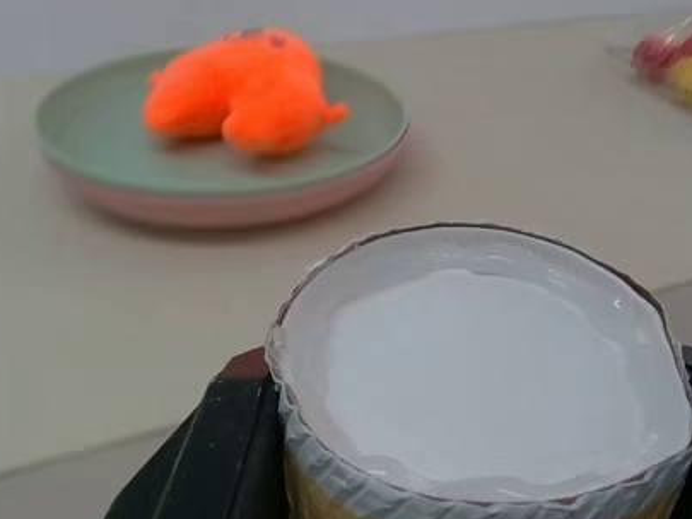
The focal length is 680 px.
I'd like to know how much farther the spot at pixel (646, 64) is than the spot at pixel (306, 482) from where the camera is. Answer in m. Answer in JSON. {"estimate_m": 0.433}
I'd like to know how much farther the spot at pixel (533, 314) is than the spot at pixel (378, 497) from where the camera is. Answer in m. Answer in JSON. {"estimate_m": 0.027}
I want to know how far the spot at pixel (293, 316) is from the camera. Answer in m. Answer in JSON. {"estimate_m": 0.091}
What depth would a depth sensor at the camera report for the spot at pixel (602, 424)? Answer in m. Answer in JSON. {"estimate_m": 0.072}
